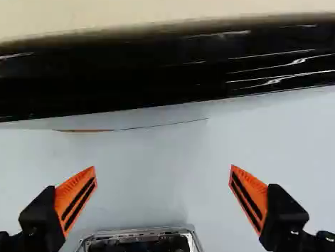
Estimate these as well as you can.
depth to the point at x=109, y=134	87.8 cm
measured depth of the point at x=4, y=137	83.5 cm
the point at x=114, y=188 camera depth	87.5 cm
depth to the point at x=84, y=235	85.2 cm
the point at x=109, y=143 depth value	88.2 cm
range to the point at x=156, y=214	88.8 cm
lens-to-point at x=132, y=137 distance	89.2 cm
